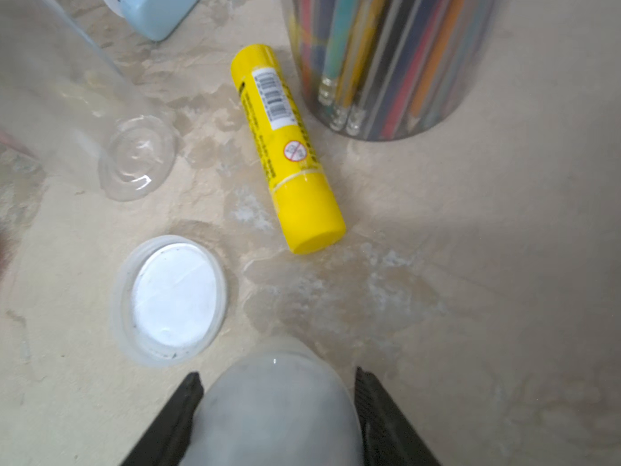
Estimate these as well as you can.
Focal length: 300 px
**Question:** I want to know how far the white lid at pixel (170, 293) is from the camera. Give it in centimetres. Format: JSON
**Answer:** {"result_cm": 14.8}

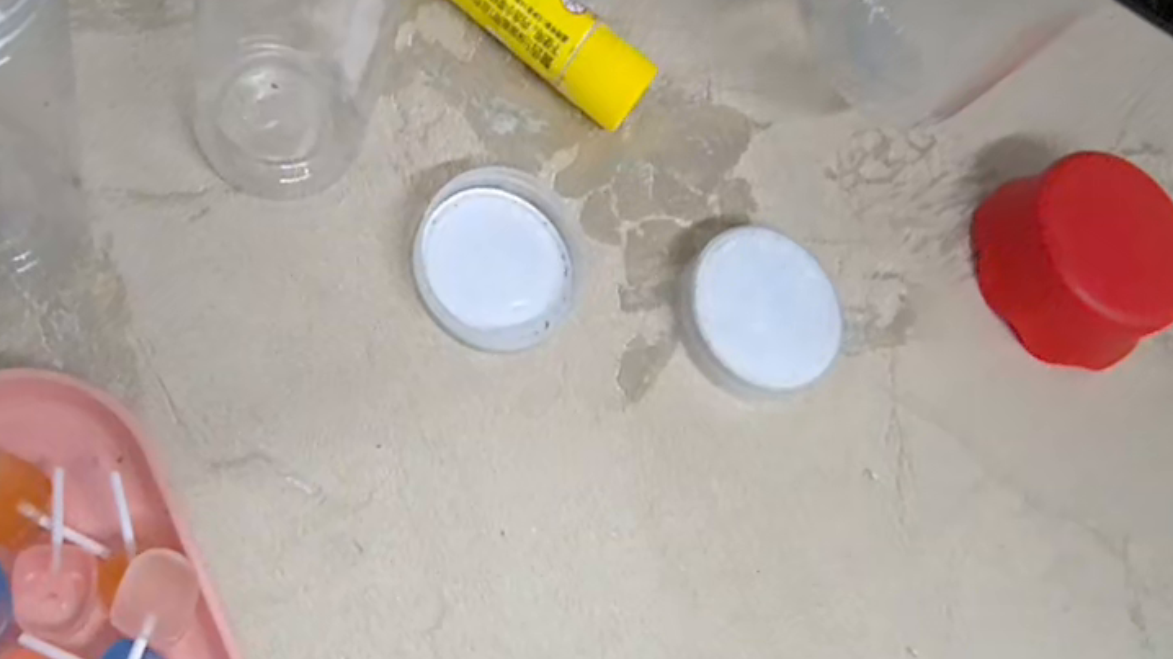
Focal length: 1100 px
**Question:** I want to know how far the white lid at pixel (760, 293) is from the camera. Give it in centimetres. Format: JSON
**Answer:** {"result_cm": 35.6}

